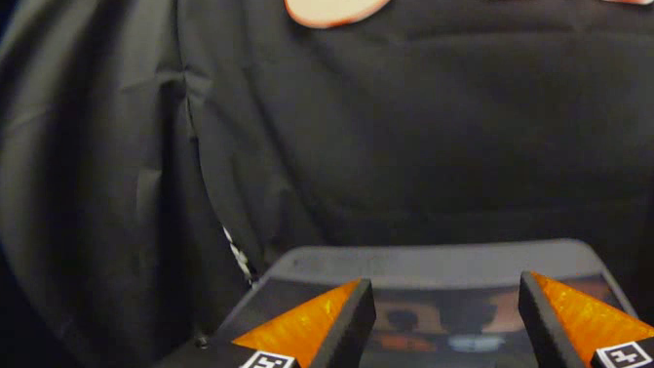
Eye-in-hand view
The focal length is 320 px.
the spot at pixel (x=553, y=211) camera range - 558 millimetres.
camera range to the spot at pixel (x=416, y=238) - 741 millimetres.
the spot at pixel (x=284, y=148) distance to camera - 832 millimetres.
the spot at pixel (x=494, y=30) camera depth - 470 millimetres.
